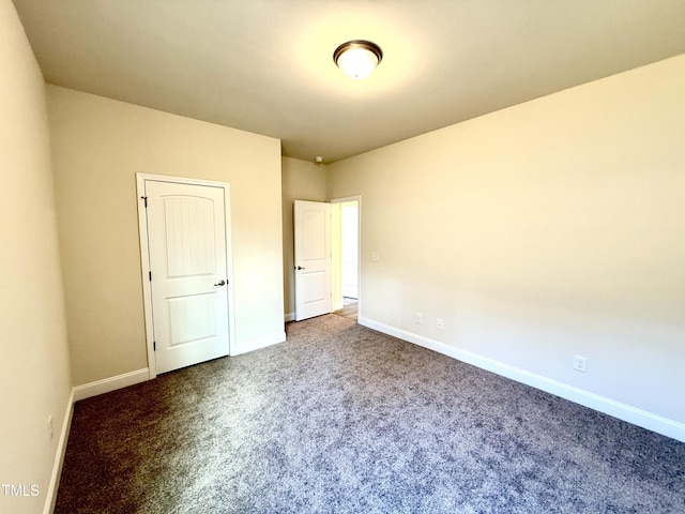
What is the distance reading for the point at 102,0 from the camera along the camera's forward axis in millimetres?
1447

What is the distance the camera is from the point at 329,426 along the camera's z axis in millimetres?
2100

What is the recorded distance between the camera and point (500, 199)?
2.80 meters

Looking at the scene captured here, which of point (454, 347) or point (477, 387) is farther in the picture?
point (454, 347)

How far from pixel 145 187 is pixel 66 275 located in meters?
1.01

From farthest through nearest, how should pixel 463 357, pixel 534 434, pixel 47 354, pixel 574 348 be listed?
pixel 463 357
pixel 574 348
pixel 534 434
pixel 47 354

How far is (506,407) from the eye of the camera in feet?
7.64

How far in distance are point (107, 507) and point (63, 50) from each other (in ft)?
9.44

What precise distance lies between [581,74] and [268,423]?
3712 mm

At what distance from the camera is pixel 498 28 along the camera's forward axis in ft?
5.40

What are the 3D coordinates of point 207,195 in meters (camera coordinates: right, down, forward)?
(-1.54, -0.70, 3.05)

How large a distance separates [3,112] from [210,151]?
1.89 meters

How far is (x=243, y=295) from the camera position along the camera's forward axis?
3406mm

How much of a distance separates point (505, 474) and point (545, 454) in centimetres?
40

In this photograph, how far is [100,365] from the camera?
8.26 feet

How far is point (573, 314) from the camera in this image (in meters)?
2.40

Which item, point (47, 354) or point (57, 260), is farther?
point (57, 260)

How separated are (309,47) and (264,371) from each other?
117 inches

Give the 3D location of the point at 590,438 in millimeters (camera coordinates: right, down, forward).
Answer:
(1824, 1335, 1978)

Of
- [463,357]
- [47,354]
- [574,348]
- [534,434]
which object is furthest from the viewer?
[463,357]

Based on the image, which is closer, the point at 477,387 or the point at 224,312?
the point at 477,387

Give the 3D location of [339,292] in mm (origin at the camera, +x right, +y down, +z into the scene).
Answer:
(-53, 716, 5367)

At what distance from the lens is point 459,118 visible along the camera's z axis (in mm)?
2945
